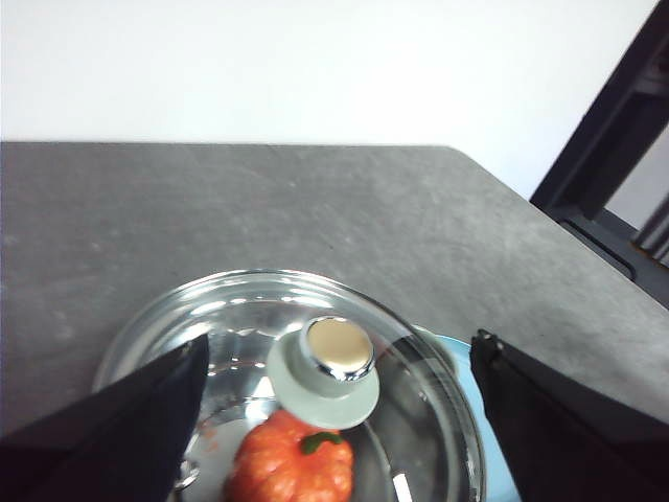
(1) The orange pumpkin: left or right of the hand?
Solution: left
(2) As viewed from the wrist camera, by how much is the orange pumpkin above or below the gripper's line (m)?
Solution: down by 0.159
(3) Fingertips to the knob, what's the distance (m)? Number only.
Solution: 0.133
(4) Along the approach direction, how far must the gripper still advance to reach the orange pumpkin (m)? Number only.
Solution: 0.119
